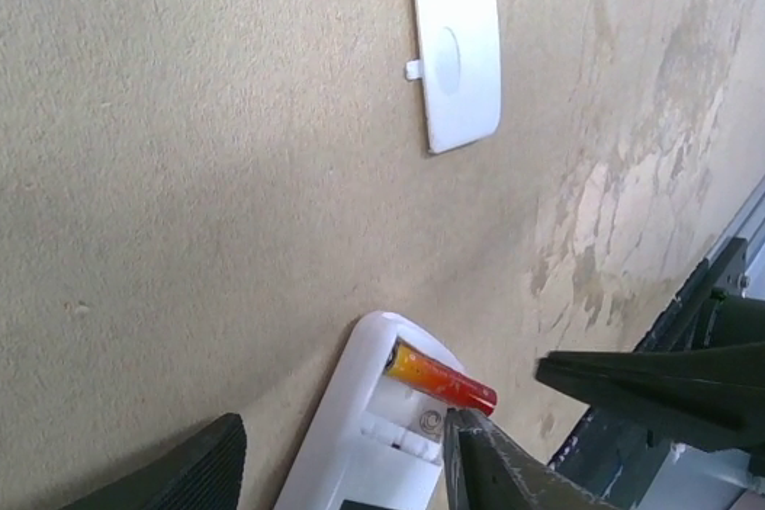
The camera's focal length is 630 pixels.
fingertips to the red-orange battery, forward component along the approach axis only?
1.0 inches

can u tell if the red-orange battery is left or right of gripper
Right

